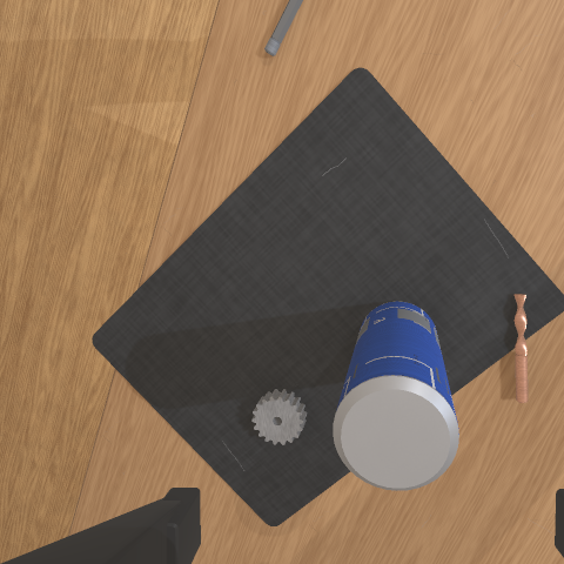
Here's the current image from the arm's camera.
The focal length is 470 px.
- From the fingertips, how would one move along the gripper's axes to arrive at the drill bit seen at (521, 351) (inches)?
= right 4.3; up 0.2; forward 7.5
- With respect to the gripper, is the gear seen at (279, 416) located on the left or on the right?
= left
- How much should the hand move in the plane perpendicular to the gripper's axis to point right at the can seen at (396, 402) (inches)?
= right 0.5; up 0.3
- if the hand moves 5 in straight ahead, does it still fall short of the can seen at (396, 402)
= No.
- Is 20 in more than the distance from the fingertips to the point at (375, 510)?
= Yes.
